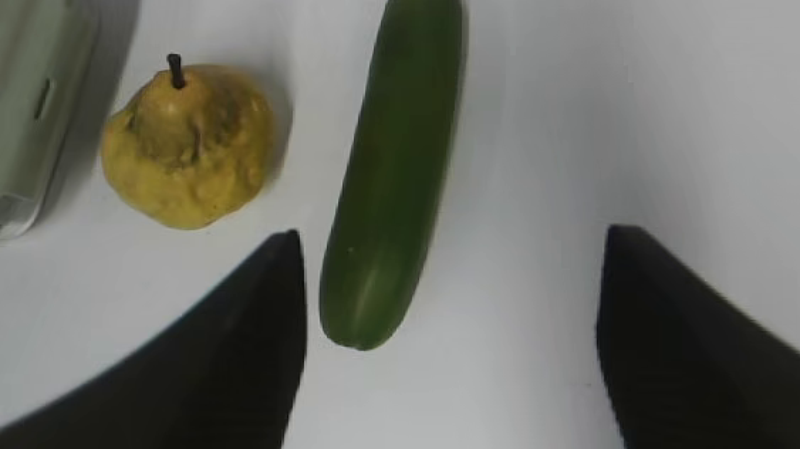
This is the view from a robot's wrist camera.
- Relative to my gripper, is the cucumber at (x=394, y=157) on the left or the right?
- Left.
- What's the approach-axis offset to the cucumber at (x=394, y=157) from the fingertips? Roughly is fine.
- Approx. 17 cm.
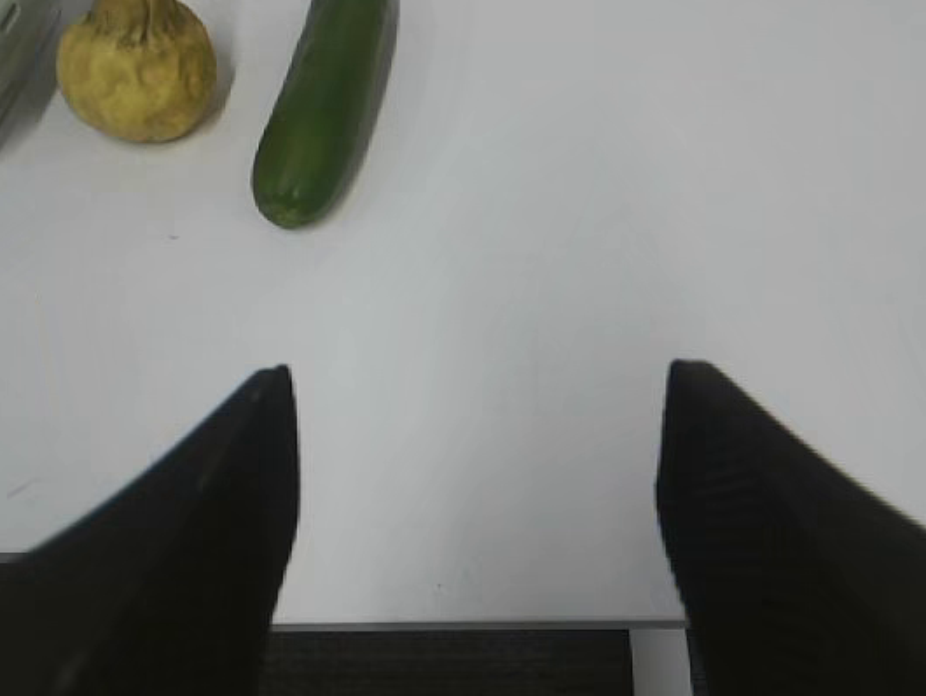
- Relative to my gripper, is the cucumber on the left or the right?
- Left.
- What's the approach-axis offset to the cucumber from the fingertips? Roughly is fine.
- Approx. 30 cm.
